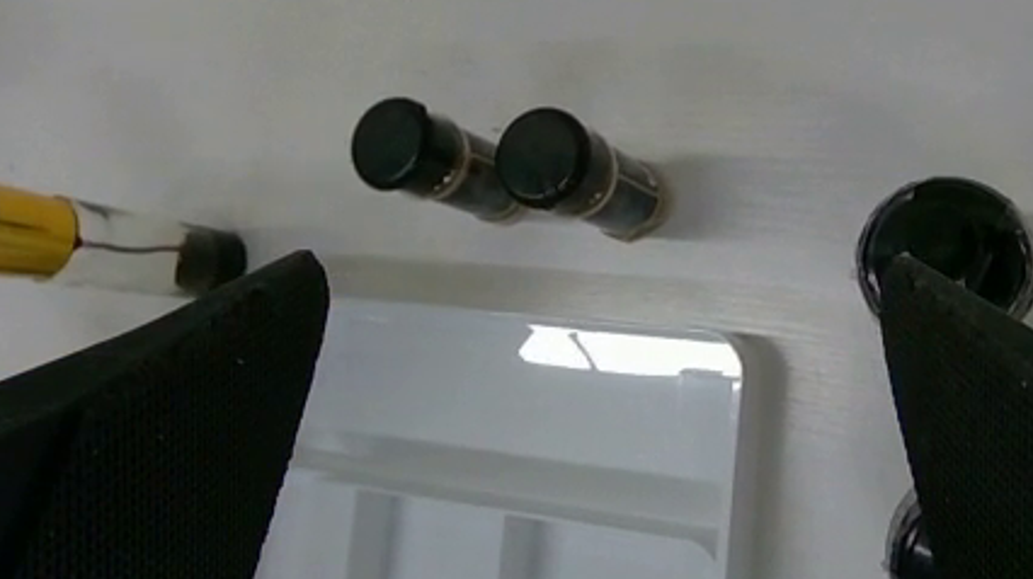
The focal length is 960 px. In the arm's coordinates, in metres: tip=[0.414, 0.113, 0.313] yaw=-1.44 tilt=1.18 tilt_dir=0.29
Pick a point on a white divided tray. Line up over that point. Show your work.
White divided tray: pixel (505, 555)
Going straight down, the gripper lands at: (876, 366)
Offset right in the picture ≈ -0.178 m
Offset up in the picture ≈ -0.086 m
Picture right, in the arm's axes = (cos(yaw), sin(yaw)) = (cos(-1.44), sin(-1.44)) = (0.130, -0.991)
Picture up, in the arm's axes = (-sin(yaw), cos(yaw)) = (0.991, 0.130)
Move = offset right × picture right + offset up × picture up = -0.178 × (0.130, -0.991) + (-0.086) × (0.991, 0.130) = (-0.108, 0.165) m
New position = tip + move = (0.414, 0.113) + (-0.108, 0.165) = (0.306, 0.278) m
Length of the move = √((-0.108)² + 0.165²) = 0.197 m
Lined up already (within 0.02 m)? 0.197 ≥ 0.02, so no
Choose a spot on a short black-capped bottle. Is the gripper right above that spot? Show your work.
Short black-capped bottle: pixel (558, 168)
Going straight down, the gripper lands at: (876, 366)
Offset right in the picture ≈ -0.101 m
Offset up in the picture ≈ 0.073 m
Picture right, in the arm's axes = (cos(yaw), sin(yaw)) = (cos(-1.44), sin(-1.44)) = (0.130, -0.991)
Picture up, in the arm's axes = (-sin(yaw), cos(yaw)) = (0.991, 0.130)
Move = offset right × picture right + offset up × picture up = -0.101 × (0.130, -0.991) + 0.073 × (0.991, 0.130) = (0.059, 0.110) m
New position = tip + move = (0.414, 0.113) + (0.059, 0.110) = (0.473, 0.223) m
Length of the move = √(0.059² + 0.110²) = 0.125 m
Lined up (within 0.02 m)? 0.125 ≥ 0.02, so no
